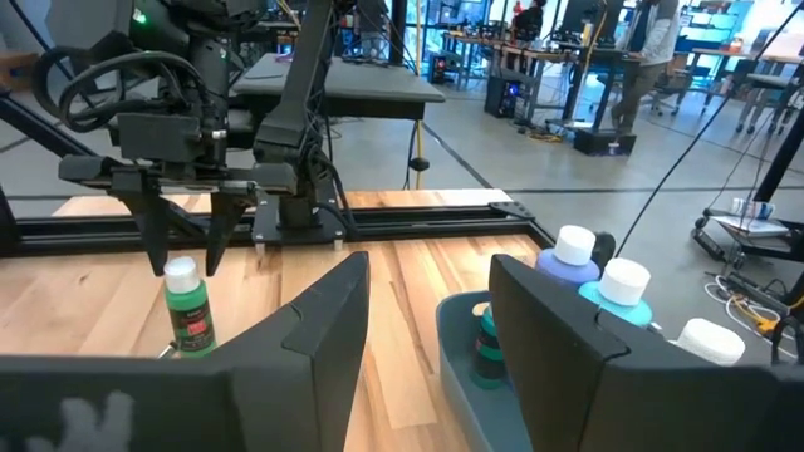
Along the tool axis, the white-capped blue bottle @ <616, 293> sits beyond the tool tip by 151 mm.
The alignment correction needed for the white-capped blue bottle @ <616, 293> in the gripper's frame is 139 mm right and 85 mm down.
